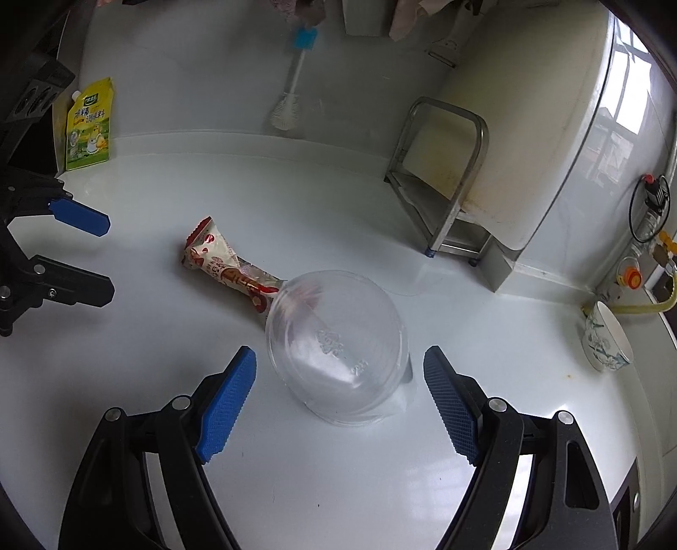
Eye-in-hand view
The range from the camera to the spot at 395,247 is 28 centimeters.
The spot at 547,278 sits 27 centimeters from the camera.
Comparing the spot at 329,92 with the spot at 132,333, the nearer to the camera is the spot at 132,333.
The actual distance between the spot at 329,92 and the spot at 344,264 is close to 30 centimeters.
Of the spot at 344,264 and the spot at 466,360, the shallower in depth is the spot at 466,360.
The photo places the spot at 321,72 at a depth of 30 centimeters.
